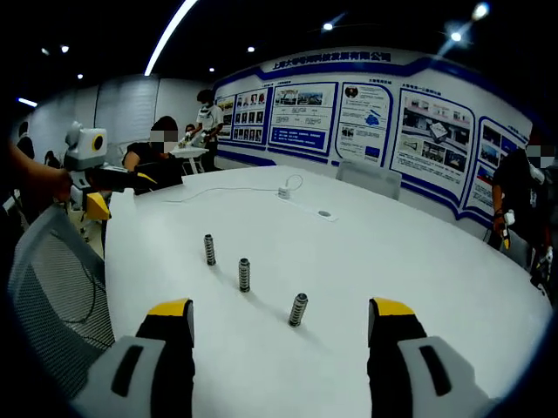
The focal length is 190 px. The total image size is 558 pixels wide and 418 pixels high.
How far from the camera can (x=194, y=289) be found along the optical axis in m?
0.243

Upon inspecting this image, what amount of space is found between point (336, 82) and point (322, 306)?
8.547ft

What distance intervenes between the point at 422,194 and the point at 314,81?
82.00 inches

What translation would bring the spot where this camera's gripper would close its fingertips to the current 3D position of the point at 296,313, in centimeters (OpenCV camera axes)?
(1.2, 5.8, 7.4)

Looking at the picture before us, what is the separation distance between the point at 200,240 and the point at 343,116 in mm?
2318

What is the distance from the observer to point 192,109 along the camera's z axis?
3781 mm

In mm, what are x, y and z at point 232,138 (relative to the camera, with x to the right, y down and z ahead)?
(-1104, -1693, 3699)

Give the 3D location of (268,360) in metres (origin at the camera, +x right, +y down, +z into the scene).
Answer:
(-0.015, 0.166, 0.161)

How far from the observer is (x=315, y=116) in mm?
2275

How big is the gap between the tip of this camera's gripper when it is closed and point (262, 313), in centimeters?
12.9

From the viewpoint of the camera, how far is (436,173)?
1425 millimetres

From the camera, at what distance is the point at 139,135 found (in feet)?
9.902

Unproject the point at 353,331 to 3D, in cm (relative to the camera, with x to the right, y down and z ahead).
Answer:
(9.9, 16.1, 20.4)

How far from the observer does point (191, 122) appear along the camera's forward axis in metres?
3.925

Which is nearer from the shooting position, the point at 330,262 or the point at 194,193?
the point at 330,262

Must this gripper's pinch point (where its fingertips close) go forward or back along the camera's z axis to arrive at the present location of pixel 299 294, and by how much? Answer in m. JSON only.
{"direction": "forward", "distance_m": 0.069}

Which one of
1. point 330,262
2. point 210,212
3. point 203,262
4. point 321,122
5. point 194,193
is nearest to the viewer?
point 203,262

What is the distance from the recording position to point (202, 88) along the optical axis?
146.49 inches

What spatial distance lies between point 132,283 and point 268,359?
0.244 metres

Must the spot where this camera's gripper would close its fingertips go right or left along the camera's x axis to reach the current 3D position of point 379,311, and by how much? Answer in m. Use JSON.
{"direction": "right", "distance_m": 0.052}

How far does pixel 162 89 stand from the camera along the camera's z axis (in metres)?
2.934

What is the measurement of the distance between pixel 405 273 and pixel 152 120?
196.52 inches

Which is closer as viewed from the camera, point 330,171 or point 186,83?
point 330,171

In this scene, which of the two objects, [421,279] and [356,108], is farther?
[356,108]

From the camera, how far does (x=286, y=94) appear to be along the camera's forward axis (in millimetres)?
2470

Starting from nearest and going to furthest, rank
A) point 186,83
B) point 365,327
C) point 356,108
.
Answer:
point 365,327, point 356,108, point 186,83

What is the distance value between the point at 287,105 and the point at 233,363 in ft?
9.978
